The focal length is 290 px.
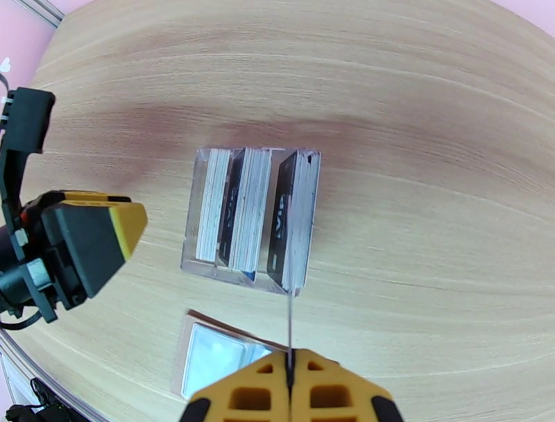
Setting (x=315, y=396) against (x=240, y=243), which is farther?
(x=240, y=243)

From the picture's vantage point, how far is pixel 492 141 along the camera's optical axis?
0.239 m

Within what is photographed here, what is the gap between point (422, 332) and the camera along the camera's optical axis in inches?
9.41

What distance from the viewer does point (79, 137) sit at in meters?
0.306

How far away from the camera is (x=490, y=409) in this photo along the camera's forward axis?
0.217m

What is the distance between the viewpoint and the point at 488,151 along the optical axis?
0.240 m

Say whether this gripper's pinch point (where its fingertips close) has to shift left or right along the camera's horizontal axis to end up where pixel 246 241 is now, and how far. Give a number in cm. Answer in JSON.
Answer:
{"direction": "left", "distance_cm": 3.0}

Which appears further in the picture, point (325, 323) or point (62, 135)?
point (62, 135)

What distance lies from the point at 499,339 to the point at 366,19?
384 mm

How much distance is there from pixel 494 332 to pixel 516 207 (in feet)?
0.438

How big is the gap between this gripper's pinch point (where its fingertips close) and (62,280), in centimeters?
14.9

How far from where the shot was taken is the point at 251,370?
74 mm

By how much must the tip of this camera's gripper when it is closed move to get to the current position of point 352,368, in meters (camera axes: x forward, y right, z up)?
(0.156, 0.060, -0.093)

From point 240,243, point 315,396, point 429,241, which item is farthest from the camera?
point 429,241

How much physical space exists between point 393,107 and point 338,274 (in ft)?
0.549

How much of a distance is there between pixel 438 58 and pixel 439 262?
0.719 ft

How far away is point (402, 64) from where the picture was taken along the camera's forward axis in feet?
0.842

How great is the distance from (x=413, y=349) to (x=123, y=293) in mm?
311

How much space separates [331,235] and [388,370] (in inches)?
5.74

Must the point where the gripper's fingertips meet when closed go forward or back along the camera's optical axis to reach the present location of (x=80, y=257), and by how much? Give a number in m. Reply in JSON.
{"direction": "forward", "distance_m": 0.048}

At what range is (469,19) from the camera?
0.247m

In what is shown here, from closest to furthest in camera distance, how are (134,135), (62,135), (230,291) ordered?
1. (230,291)
2. (134,135)
3. (62,135)

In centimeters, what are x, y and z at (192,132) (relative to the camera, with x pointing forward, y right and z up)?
(28.0, -9.8, 8.7)

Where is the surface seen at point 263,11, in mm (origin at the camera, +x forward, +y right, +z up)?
(281, -28, 246)

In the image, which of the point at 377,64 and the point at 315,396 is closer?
the point at 315,396

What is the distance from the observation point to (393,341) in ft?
0.796

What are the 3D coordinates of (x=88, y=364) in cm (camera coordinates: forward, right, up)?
(28.4, -27.3, -20.0)
